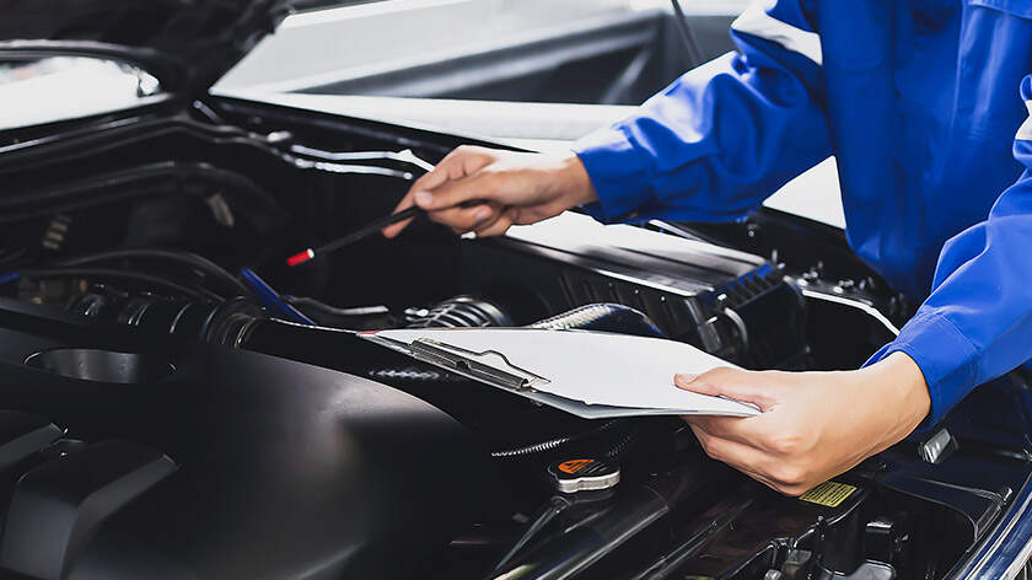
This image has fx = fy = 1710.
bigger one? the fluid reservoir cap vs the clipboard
the clipboard
